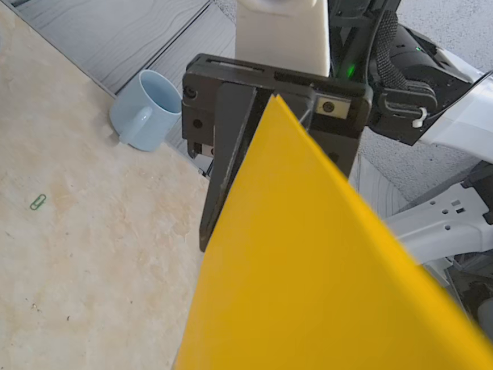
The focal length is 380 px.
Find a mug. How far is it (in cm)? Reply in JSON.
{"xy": [145, 111], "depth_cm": 57.6}
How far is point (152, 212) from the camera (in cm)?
57.5
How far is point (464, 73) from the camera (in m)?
0.28
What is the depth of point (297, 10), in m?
0.15
